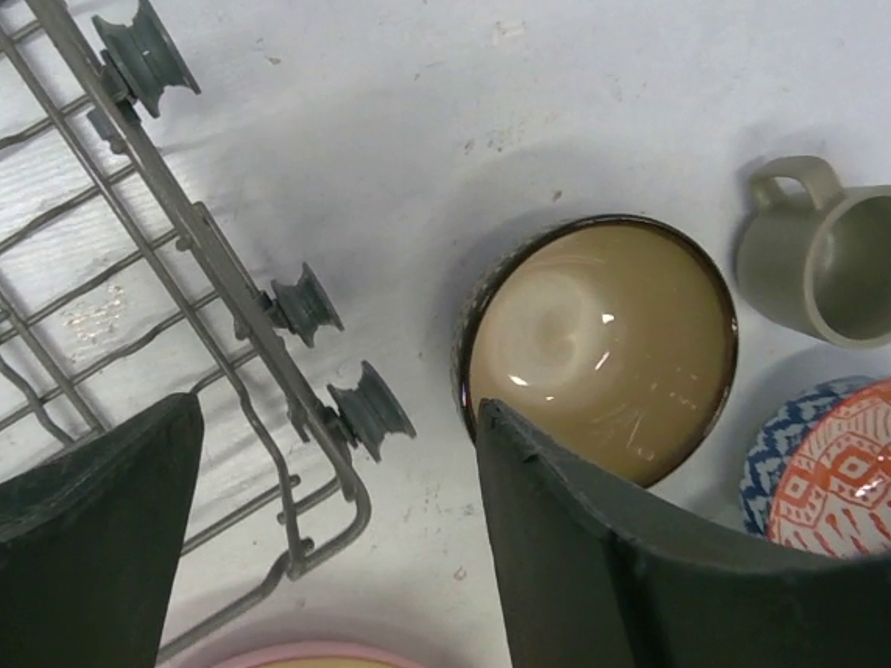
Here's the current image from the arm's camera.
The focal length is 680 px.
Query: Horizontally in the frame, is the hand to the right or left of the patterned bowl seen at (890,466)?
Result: Left
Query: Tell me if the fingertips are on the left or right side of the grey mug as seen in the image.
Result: Left
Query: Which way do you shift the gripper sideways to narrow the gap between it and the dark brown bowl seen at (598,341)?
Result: Right
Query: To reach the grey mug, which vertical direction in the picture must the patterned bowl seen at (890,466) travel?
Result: Up
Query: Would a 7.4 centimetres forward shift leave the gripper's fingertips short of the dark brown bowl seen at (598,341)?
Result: Yes
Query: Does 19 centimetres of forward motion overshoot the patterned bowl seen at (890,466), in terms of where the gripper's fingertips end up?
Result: Yes
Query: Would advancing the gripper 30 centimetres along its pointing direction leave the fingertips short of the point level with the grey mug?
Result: No
